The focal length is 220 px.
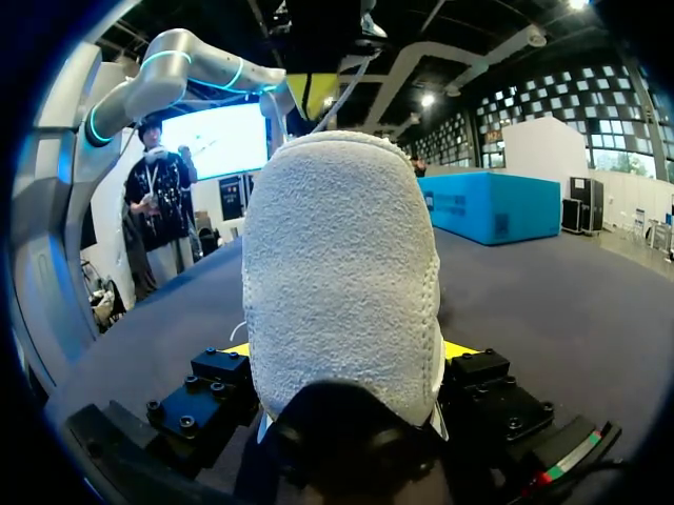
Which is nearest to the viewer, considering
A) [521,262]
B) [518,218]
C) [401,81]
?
[521,262]

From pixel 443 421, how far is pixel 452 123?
750.0 cm

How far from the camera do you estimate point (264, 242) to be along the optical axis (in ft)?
0.200

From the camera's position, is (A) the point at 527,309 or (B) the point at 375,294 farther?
(A) the point at 527,309

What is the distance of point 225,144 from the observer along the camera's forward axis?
1.472m

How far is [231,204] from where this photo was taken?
4048 millimetres

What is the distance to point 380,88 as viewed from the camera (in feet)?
16.675

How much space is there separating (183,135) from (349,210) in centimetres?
214.9

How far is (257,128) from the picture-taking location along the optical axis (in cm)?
156.1

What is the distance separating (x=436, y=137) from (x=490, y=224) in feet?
23.680

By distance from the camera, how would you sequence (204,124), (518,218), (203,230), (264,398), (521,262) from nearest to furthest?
(264,398), (521,262), (518,218), (204,124), (203,230)

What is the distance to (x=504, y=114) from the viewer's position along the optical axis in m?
3.691

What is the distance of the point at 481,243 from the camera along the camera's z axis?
15.12 inches

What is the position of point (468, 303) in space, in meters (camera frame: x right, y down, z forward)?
(0.117, 0.045, 0.199)

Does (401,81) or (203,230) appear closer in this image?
(203,230)

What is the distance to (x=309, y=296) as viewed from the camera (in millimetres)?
58

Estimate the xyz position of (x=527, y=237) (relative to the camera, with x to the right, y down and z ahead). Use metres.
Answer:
(0.388, -0.047, 0.376)

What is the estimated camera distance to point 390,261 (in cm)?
6.1

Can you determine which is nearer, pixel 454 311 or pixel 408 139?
pixel 454 311

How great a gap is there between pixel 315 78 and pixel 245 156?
184.3 cm

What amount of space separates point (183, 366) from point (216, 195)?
4.924m

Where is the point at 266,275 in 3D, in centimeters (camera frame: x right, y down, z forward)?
(-2.4, 0.5, 6.0)

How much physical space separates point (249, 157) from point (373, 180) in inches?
77.36
